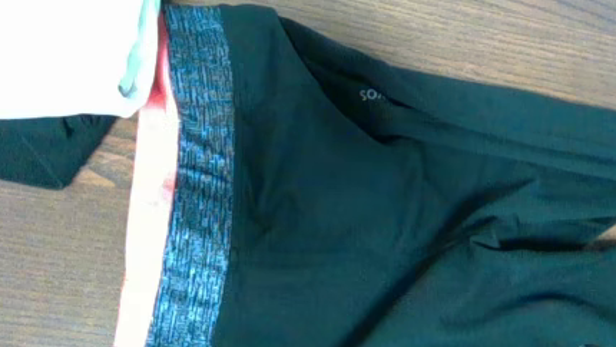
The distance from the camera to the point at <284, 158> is 30.7 cm.
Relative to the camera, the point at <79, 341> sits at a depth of 27.2 cm.
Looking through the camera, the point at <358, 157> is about 31.7 cm away.
